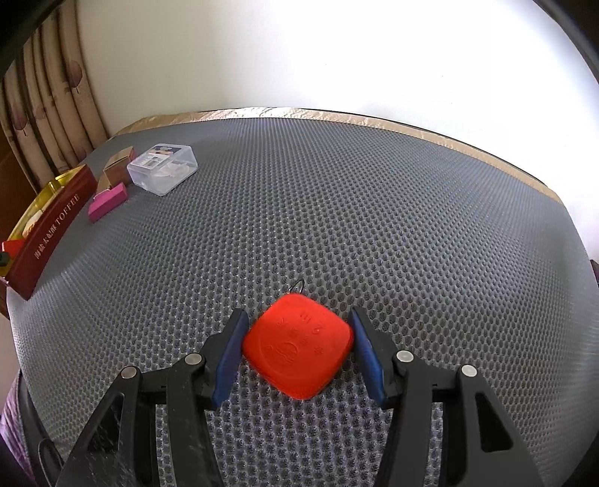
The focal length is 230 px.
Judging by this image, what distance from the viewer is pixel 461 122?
281 mm

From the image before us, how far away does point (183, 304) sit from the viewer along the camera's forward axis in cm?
14.0

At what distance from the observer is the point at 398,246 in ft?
0.534

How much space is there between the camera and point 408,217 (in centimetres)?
18.0

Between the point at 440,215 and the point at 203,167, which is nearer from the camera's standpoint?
the point at 440,215

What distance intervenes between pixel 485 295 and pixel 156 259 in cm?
26.0

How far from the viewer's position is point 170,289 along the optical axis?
148mm

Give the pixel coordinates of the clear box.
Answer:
(162, 169)

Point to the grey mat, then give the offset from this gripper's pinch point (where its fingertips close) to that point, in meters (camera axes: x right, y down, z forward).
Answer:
[374, 210], offset (0.063, -0.074, 0.054)

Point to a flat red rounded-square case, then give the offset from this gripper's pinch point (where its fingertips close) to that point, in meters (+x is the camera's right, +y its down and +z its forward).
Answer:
(297, 353), offset (-0.001, 0.008, -0.032)

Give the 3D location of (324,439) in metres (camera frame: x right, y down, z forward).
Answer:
(0.014, 0.092, 0.088)

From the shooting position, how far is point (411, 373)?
0.064m

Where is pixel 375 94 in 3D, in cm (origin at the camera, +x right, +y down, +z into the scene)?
(13.8, -28.5, 31.8)

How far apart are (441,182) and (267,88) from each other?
38.1 centimetres

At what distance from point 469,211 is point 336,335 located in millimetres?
193

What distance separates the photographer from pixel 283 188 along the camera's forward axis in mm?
207

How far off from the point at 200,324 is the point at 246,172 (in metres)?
0.162

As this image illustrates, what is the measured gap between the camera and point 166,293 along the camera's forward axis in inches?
5.77

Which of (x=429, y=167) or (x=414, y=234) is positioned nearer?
(x=414, y=234)

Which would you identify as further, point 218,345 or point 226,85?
point 226,85
